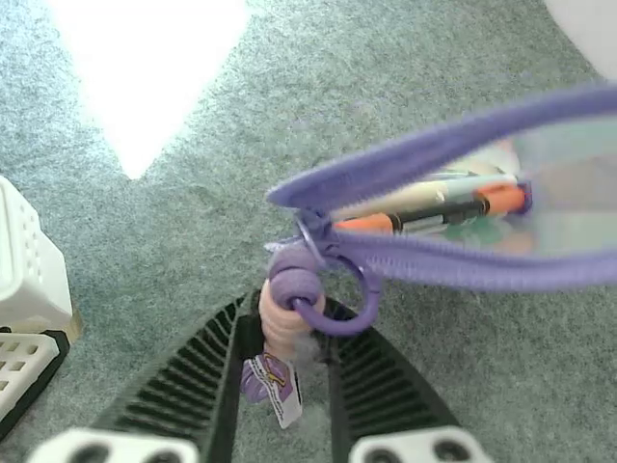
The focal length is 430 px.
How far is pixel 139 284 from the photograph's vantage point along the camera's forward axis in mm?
262

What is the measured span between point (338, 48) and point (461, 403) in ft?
0.944

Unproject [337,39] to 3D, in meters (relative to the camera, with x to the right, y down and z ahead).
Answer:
(0.017, -0.165, 0.373)

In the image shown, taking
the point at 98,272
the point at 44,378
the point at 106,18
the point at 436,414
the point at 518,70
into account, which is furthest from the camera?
the point at 518,70

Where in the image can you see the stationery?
(432, 201)

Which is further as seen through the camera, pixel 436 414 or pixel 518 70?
pixel 518 70

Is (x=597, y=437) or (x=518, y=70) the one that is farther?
(x=518, y=70)

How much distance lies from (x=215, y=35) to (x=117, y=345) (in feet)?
0.798

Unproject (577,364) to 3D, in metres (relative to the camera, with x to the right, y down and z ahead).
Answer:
(0.181, 0.092, 0.304)

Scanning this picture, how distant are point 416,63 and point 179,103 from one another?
0.206m

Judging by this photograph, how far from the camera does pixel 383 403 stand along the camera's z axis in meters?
0.088

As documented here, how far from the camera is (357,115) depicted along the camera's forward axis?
34.6 cm

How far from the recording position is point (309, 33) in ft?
1.211

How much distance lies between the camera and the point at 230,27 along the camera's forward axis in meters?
0.352

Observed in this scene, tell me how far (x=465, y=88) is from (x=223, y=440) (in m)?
0.373

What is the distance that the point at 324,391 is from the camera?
26.1 centimetres

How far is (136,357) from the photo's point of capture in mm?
247

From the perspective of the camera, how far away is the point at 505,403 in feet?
0.927
